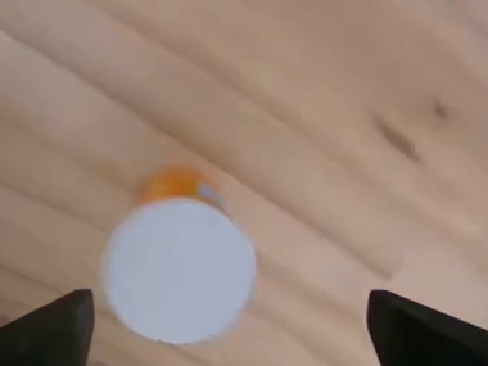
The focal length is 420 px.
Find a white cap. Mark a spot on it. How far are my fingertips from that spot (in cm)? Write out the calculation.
Where the fingertips would meet: pixel (236, 304), depth ≈ 10.9 cm
White cap: pixel (180, 254), depth ≈ 11.9 cm
Ahead = object depth − fingertip depth = 11.9 − 10.9 = 1.0 cm
Right of the fingertips ≈ -1.5 cm
Down from the fingertips ≈ -1.2 cm
Straight-line distance = √(ahead² + right² + down²) = √(1.0² + (-1.5)² + (-1.2)²) = 2.2 cm
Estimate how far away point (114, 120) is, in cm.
16.7
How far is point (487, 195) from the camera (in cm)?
18.4
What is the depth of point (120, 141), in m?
0.17
